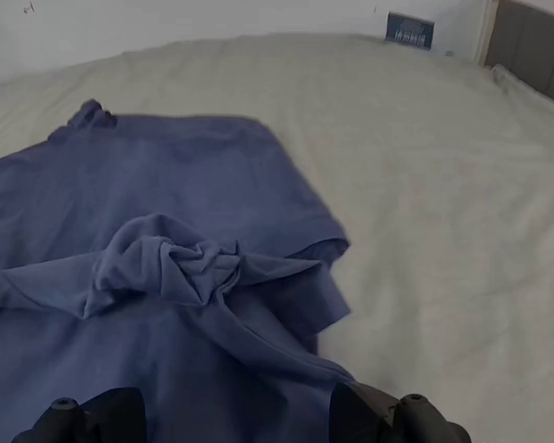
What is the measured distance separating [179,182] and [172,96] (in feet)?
0.732

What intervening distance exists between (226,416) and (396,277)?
0.450 feet

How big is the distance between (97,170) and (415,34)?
107.5 centimetres

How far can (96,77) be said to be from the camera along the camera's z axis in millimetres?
517

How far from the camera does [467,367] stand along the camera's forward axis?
0.465ft

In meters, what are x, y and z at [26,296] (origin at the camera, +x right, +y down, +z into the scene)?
(-0.195, 0.054, 0.169)

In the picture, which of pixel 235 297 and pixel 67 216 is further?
pixel 67 216

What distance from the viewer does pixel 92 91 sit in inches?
17.23

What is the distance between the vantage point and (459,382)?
0.136 m

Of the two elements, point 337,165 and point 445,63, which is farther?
point 445,63

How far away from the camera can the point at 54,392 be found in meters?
0.133

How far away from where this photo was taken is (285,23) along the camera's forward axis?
0.818 metres

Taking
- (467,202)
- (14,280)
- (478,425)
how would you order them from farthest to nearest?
(467,202) → (14,280) → (478,425)

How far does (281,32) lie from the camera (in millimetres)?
799

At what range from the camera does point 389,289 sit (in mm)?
177

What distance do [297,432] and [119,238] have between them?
0.169 metres

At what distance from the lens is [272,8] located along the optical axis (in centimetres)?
78.1

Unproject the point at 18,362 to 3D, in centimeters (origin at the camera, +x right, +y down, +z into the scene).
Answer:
(-18.8, 9.9, 14.2)

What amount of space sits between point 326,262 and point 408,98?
0.349m

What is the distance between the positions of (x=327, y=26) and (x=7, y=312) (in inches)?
41.19

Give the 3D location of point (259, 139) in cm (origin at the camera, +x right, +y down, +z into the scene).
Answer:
(-1.5, -7.6, 26.8)

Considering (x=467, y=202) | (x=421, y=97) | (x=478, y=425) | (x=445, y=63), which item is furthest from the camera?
(x=445, y=63)

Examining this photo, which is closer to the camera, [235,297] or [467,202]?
[235,297]
